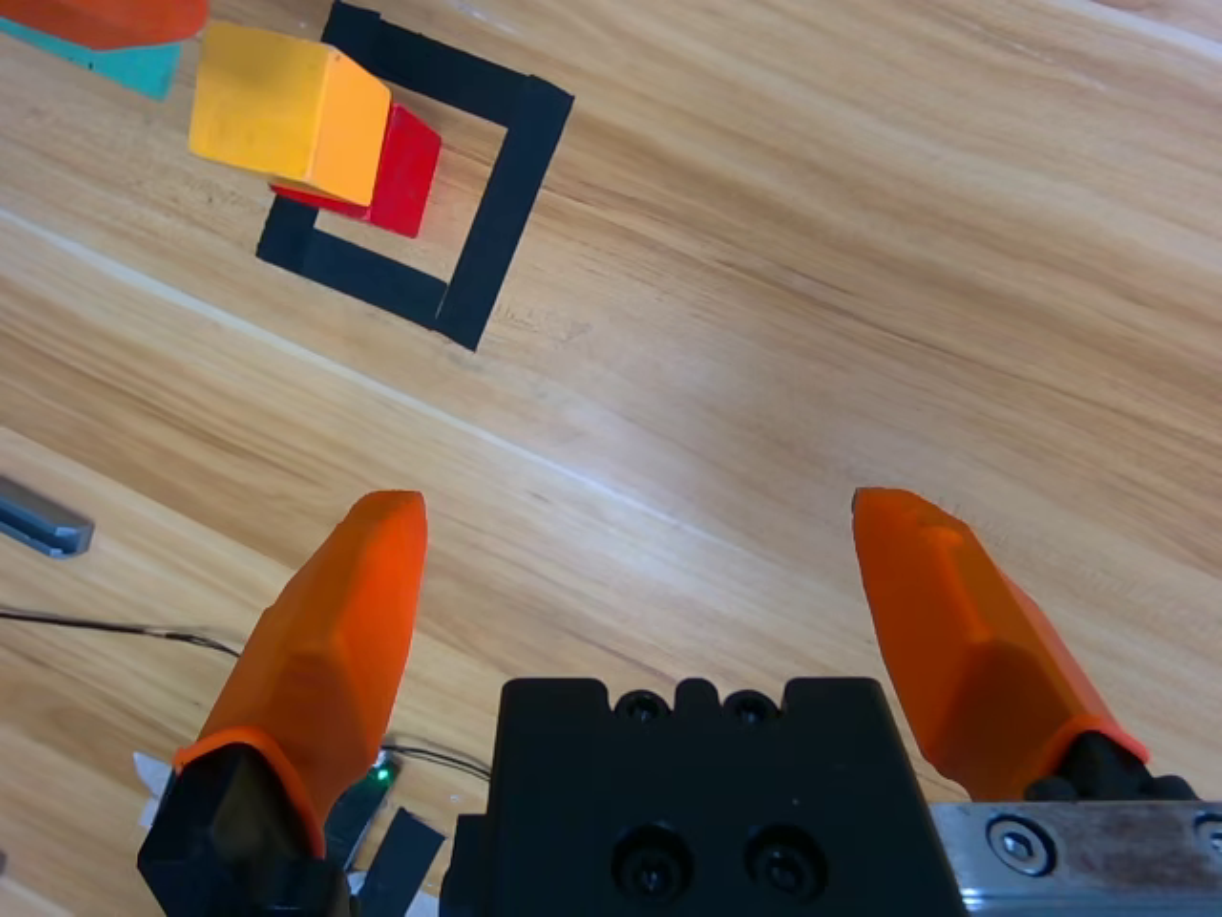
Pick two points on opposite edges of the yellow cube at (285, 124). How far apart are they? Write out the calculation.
True size ≈ 3.9 cm
Opposite edges: (273, 179), (305, 41)
Size in pixels = √((305 - 273)² + (179 - 41)²) = 142 px
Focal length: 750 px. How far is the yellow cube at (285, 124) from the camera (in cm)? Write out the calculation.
Distance = focal length · true size / size in pixels = 750 · 3.9 / 142 = 20.6 cm
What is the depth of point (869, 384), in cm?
27.5
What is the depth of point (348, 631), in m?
0.102
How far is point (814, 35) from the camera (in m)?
0.259
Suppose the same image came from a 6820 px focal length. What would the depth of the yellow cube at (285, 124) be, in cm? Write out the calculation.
Distance = focal length · true size / size in pixels = 6820 · 3.9 / 142 = 187.3 cm
